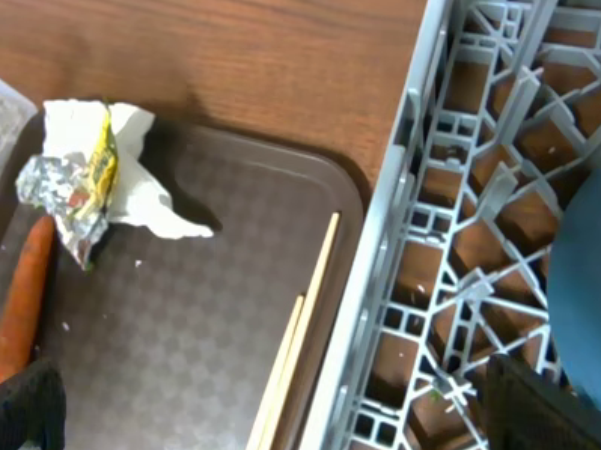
Question: If you stretched a string from the surface at (149,255) straight to the surface at (54,348), how long would it be? Round it.
Answer: 10 centimeters

Question: What's the distance to the surface at (54,348) from the camera position? Round it.
Answer: 36 centimeters

Question: How far off is the surface at (443,176) from whoever took this picture? Round it.
Answer: 33 centimeters

Question: Work out how far the surface at (543,429) is from the camera's viewpoint. Round it.
Answer: 8 centimeters

Question: How much distance separates the camera from the surface at (91,214)? Round it.
Answer: 34 centimeters

Question: What depth does the camera see the surface at (149,255) at? Round it.
Answer: 36 centimeters

